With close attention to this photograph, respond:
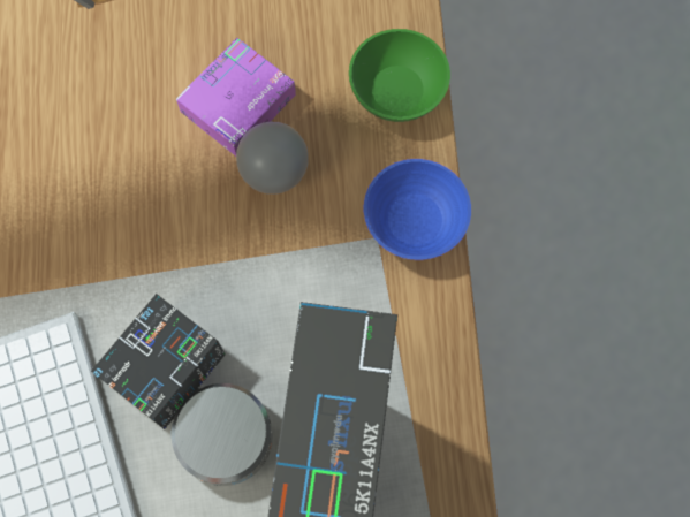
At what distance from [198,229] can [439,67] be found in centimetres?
27.9

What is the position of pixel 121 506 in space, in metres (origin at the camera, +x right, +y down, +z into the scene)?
(-0.190, 0.211, 0.819)

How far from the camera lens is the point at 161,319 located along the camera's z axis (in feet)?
2.71

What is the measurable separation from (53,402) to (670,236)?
4.603 feet

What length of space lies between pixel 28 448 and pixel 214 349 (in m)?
0.18

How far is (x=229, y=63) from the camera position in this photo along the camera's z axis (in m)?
0.93

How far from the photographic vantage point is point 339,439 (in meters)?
0.55

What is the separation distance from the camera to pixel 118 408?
85.9cm

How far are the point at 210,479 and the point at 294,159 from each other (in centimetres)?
29.0

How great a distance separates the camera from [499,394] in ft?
5.96

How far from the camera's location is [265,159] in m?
0.86

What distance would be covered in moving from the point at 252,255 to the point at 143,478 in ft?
0.73

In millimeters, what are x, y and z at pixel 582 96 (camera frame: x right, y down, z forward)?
(486, -333, 2006)

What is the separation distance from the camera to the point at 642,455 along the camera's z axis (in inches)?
70.16

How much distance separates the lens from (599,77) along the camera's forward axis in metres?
2.02

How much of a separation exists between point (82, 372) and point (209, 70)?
309mm

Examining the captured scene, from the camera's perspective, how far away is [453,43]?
2.04m

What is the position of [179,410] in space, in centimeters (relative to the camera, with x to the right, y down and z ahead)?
(-14.2, 13.0, 82.6)
